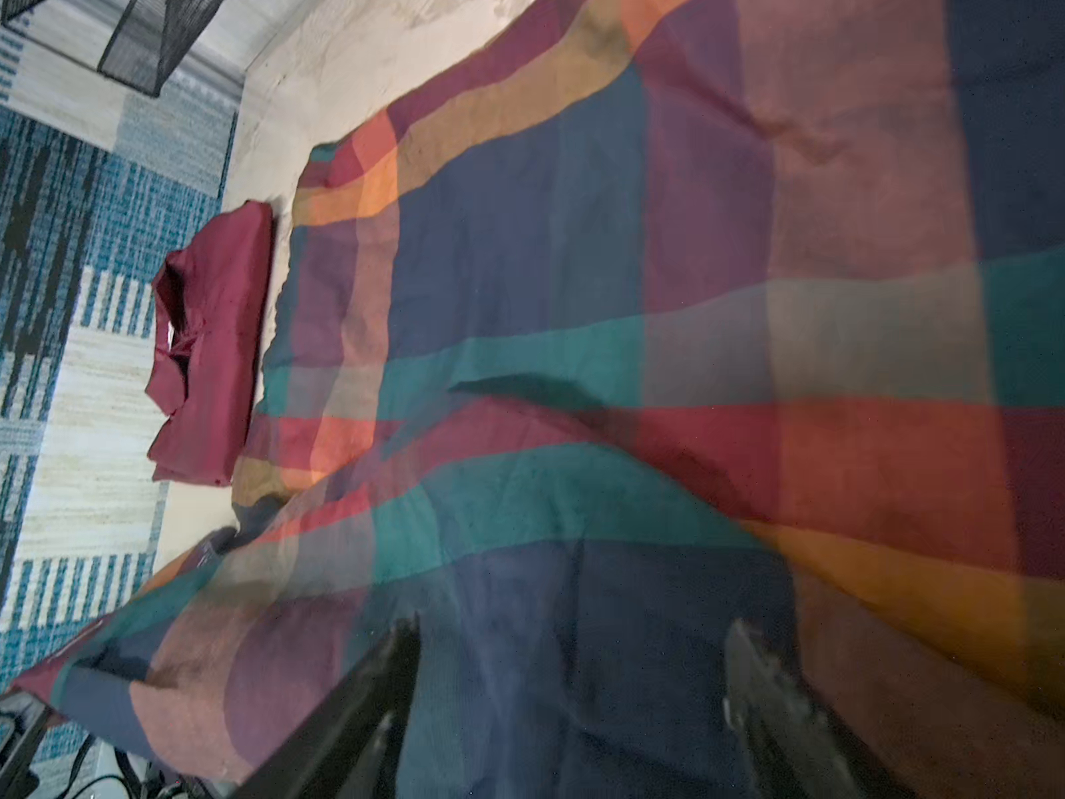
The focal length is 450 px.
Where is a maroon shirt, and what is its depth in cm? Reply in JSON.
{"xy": [212, 331], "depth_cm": 41.6}
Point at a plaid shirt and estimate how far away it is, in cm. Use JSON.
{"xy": [700, 275], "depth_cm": 15.9}
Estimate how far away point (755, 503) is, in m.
0.135
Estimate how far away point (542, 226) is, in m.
0.214
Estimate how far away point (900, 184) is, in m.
0.120
